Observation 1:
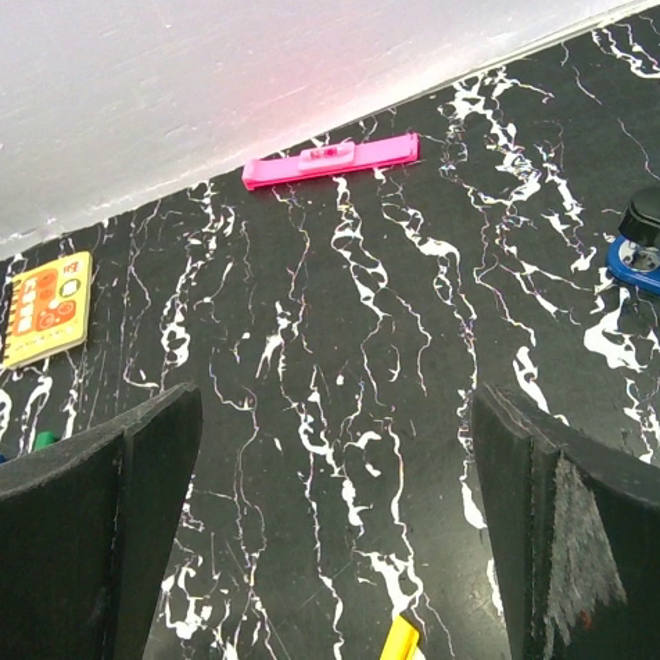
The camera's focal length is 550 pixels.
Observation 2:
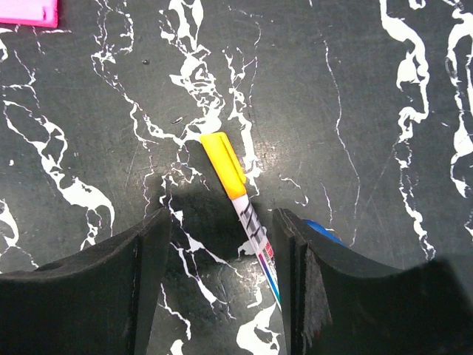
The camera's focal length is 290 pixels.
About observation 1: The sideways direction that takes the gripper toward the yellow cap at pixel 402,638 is right.
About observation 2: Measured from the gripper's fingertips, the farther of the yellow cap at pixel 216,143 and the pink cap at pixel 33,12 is the pink cap.
